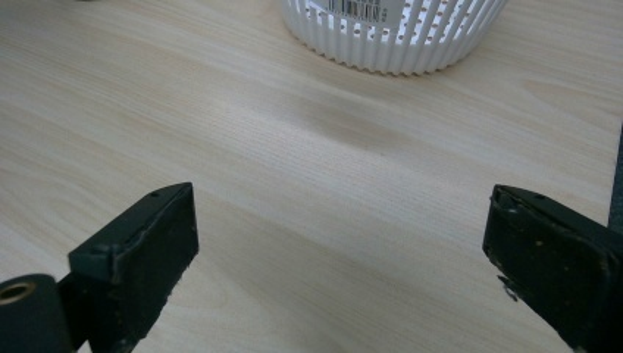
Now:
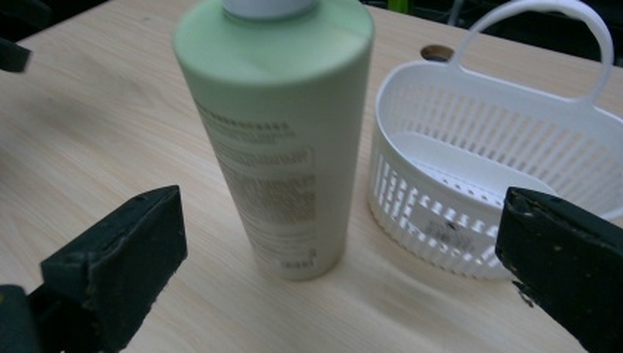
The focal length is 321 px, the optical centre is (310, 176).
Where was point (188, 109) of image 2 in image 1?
out of view
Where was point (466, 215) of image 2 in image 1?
out of view
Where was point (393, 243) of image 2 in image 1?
[311, 53]
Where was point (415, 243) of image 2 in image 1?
[329, 38]
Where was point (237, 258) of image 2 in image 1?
[129, 95]
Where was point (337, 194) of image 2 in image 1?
out of view
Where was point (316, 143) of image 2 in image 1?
out of view
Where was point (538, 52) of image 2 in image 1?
out of view
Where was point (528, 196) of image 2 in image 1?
on the gripper
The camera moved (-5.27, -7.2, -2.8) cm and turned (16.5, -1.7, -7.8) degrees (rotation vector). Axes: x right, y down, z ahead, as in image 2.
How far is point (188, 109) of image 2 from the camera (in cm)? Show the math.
Same point in image 1: out of view, so can't triangulate
Estimated depth ≈ 37.1 cm
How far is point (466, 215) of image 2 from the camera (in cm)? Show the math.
Same point in image 1: out of view, so can't triangulate
Estimated depth ≈ 18.2 cm
